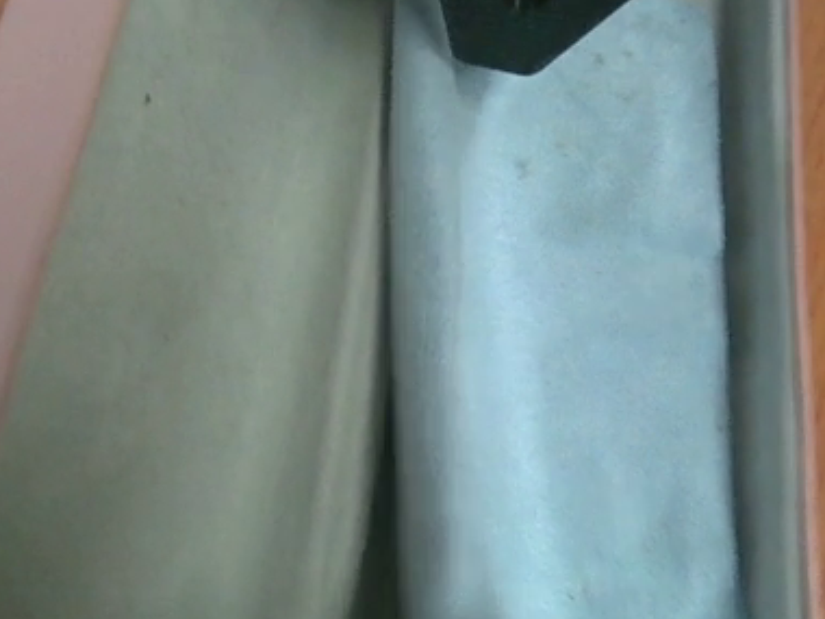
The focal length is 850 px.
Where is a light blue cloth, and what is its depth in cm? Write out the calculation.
Location: (565, 418)
Endpoints: (394, 370), (726, 350)
Size in the image = sqrt((726 - 394)^2 + (370 - 350)^2) = 333 px
Real size ≈ 5.5 cm
Depth = focal length * real size / size in the image = 850 * 5.5 / 333 = 14.0 cm
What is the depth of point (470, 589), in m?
0.122
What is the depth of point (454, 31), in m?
0.131
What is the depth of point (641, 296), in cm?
14.3
